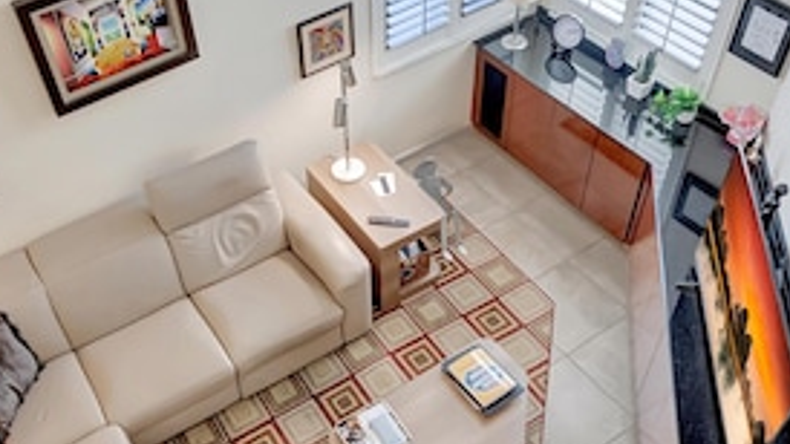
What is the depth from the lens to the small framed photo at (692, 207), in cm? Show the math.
Edge pixels: (704, 178), (682, 226)
True span across the line of sight ≈ 27.7 cm
Apparent span = √((704 − 682)² + (226 − 178)²) = 53 px
Focal length ≈ 820 px
Distance from the camera = focal length × true span / apparent span = 820 × 27.7 / 53 = 428.6 cm
